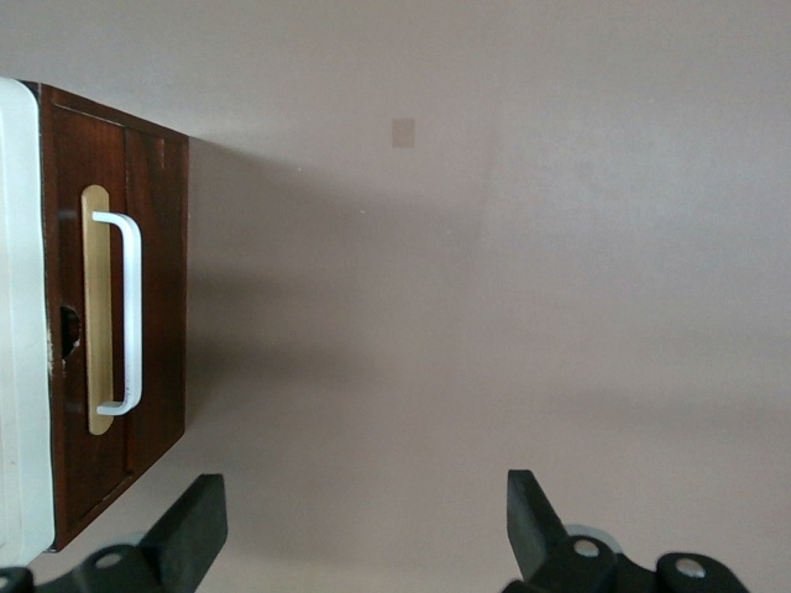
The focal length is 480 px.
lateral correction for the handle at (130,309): left
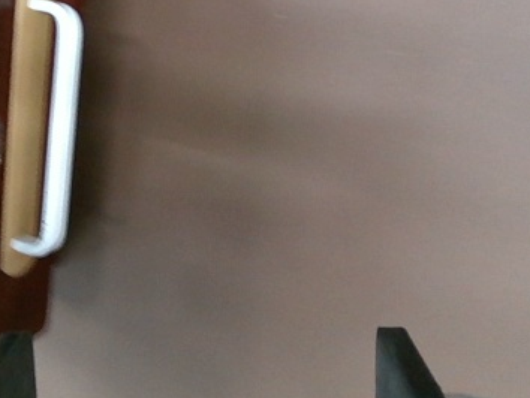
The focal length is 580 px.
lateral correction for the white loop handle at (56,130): left
